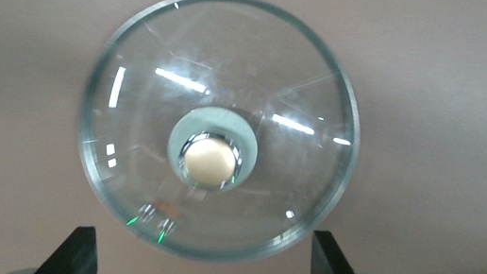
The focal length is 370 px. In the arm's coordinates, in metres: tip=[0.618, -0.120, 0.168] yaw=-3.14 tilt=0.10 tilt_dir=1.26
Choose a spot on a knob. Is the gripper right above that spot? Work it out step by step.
Knob: pixel (210, 159)
Going straight down, the gripper lands at: (217, 170)
Error right in the picture ≈ -0.005 m
Error up in the picture ≈ 0.009 m
Picture right, in the arm's axes = (cos(yaw), sin(yaw)) = (cos(-3.14), sin(-3.14)) = (-1.000, -0.002)
Picture up, in the arm's axes = (-sin(yaw), cos(yaw)) = (0.002, -1.000)
Move = error right × picture right + error up × picture up = -0.005 × (-1.000, -0.002) + 0.009 × (0.002, -1.000) = (0.005, -0.009) m
Target = tip + move = (0.618, -0.120) + (0.005, -0.009) = (0.623, -0.129) m
Length of the move = √(0.005² + (-0.009)²) = 0.010 m
Lined up (within 0.02 m)? 0.010 < 0.02, so yes
